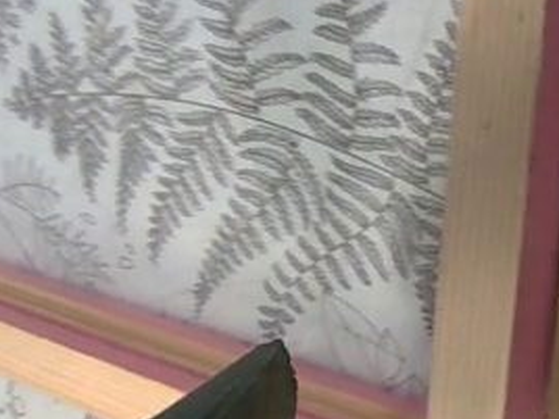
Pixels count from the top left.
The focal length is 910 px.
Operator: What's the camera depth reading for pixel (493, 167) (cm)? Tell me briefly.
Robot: Approximately 14.7cm.
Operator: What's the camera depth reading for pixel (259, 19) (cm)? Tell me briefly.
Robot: Approximately 19.8cm.
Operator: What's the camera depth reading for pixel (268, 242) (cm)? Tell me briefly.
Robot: Approximately 20.7cm.
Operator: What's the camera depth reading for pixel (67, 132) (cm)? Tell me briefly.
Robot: Approximately 24.6cm.
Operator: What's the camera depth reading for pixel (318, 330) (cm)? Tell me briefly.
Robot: Approximately 20.1cm.
